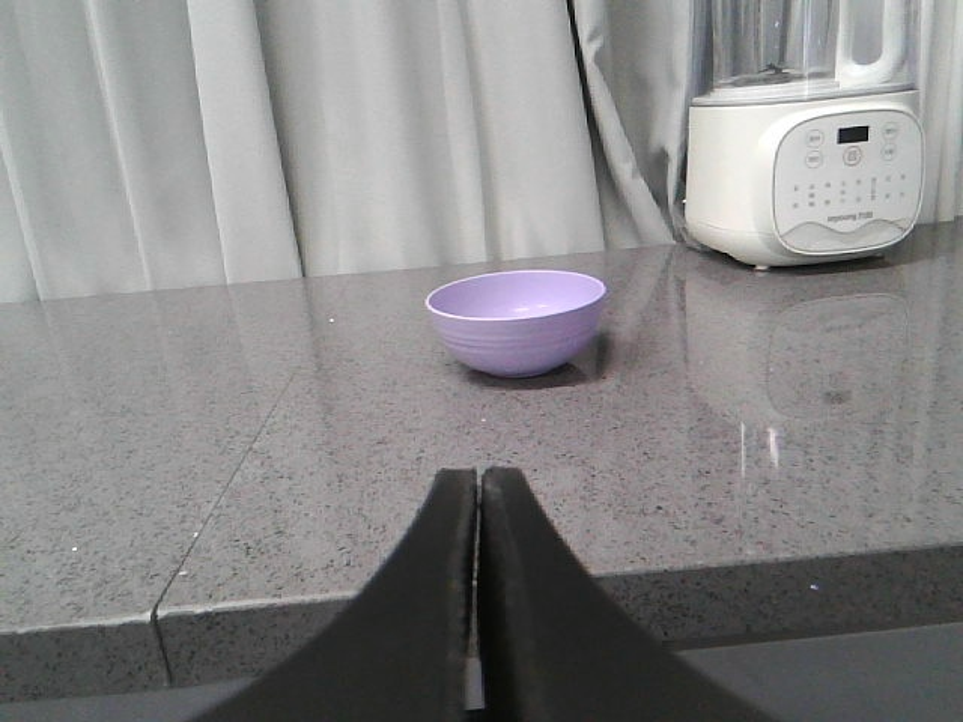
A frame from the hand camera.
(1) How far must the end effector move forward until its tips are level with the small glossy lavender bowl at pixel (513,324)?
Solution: 37.0 cm
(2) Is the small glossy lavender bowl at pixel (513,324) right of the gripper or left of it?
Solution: right
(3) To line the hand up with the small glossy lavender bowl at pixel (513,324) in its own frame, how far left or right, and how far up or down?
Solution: right 2.5 cm and down 10.2 cm
